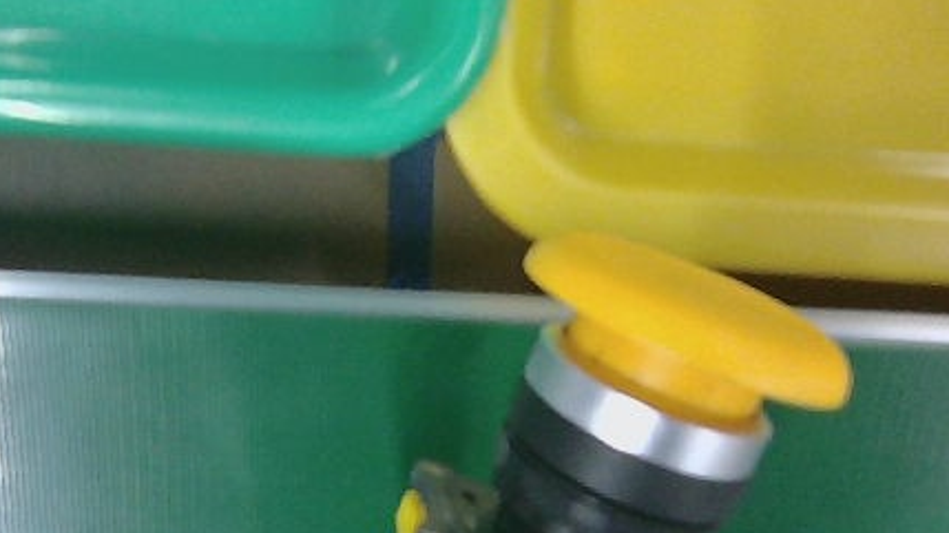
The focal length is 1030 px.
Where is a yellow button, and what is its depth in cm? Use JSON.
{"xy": [673, 332], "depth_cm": 12.0}
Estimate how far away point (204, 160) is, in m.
0.23
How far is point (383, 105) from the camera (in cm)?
19.3
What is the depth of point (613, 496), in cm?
12.2
